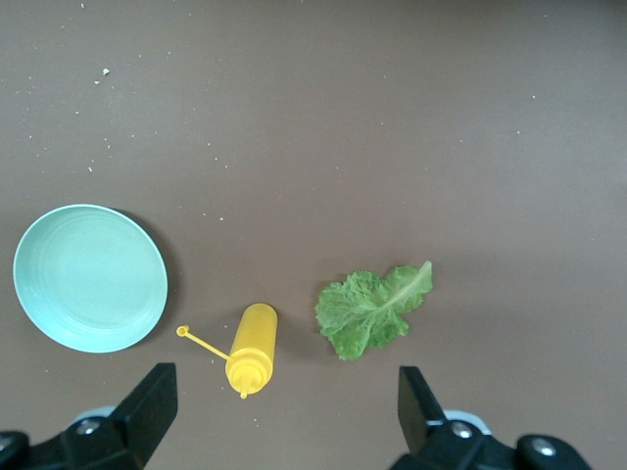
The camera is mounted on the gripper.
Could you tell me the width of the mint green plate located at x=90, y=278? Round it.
0.20 metres

